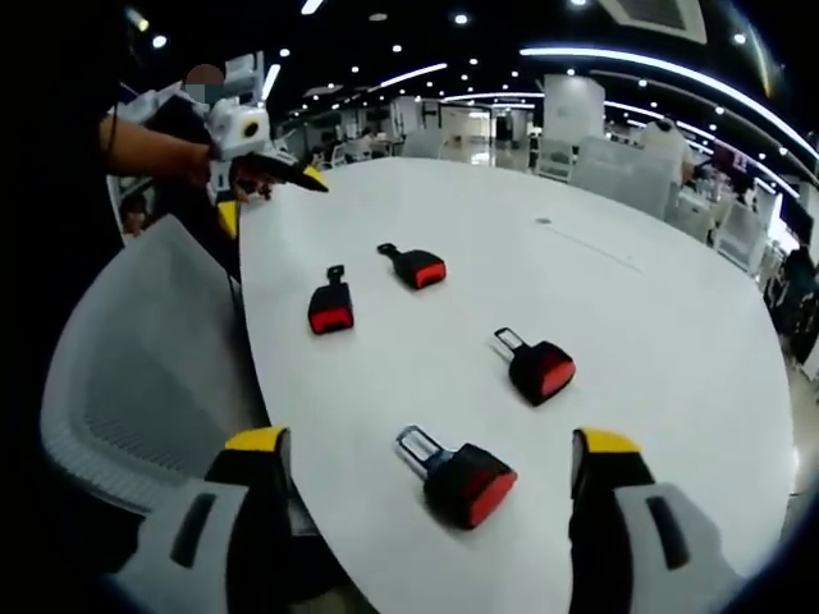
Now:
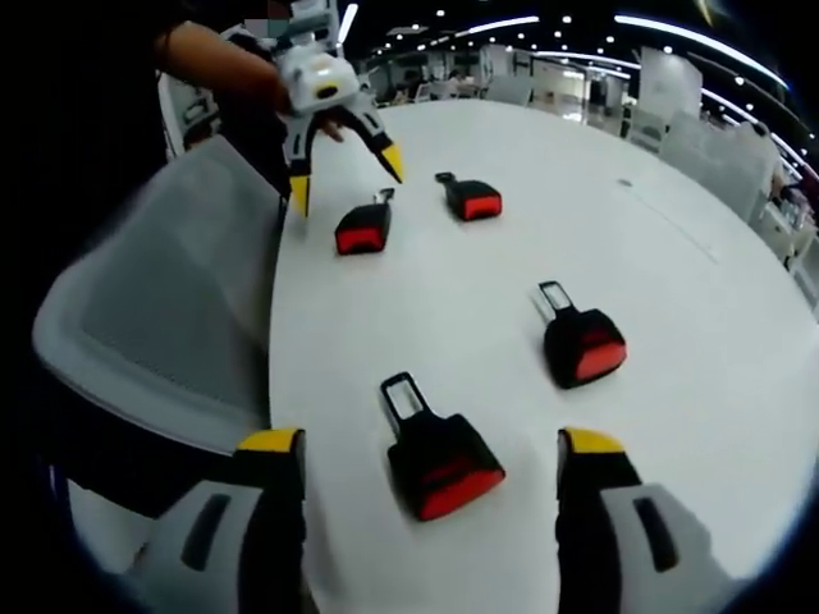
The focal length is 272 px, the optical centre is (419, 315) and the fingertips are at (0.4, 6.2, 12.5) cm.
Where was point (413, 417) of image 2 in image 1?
[432, 457]
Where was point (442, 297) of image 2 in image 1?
[417, 358]
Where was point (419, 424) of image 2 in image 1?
[441, 458]
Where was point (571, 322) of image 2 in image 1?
[527, 356]
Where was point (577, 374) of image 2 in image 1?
[542, 392]
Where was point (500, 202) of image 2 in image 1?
[444, 267]
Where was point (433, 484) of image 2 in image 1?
[472, 495]
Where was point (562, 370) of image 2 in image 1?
[530, 393]
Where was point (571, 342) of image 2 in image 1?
[532, 370]
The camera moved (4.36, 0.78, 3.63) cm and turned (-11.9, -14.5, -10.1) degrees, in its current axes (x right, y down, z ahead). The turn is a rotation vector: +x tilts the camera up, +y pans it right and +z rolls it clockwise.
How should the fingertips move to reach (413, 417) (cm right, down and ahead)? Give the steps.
In image 1: (432, 457)
Lens distortion: small
Corrected for the turn = (432, 457) rotated by (11.9, 14.5, 10.1) degrees = (480, 401)
Disparity in x = 480 - 413 = 67 px
Pixels from centre = 480 - 419 = 61 px
Depth = (focal length × move right - pixels from centre × move ahead) / disparity = (272 × 4.36 - 61 × 3.63) / 67 = (1185.92 - 221.43) / 67 = 964.49 / 67 = 14.4 cm
Right of the camera ≈ -0.3 cm
Down from the camera ≈ 5.7 cm
From the fingertips = (right, down, depth) - fingertips = (-0.3, 5.7, 14.4) - (0.4, 6.2, 12.5) = (-0.7, -0.5, 1.9) cm
Between the fingers? no
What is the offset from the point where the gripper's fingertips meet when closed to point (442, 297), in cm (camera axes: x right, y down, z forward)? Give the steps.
In image 1: (417, 358)
Lens distortion: small
Corrected for the turn = (417, 358) rotated by (11.9, 14.5, 10.1) degrees = (484, 307)
Disparity in x = 484 - 442 = 42 px
Pixels from centre = 484 - 419 = 65 px
Depth = (focal length × move right - pixels from centre × move ahead) / disparity = (272 × 4.36 - 65 × 3.63) / 42 = (1185.92 - 235.95) / 42 = 949.97 / 42 = 22.6 cm
Right of the camera = (x - centre x) × depth / focal length = (442 - 419) × 22.6 / 272 = 1.9 cm
Down from the camera = (y - centre y) × depth / focal length = (297 - 315) × 22.6 / 272 = -1.5 cm
From the fingertips = (right, down, depth) - fingertips = (1.9, -1.5, 22.6) - (0.4, 6.2, 12.5) = (1.5, -7.7, 10.1) cm
Between the fingers? no
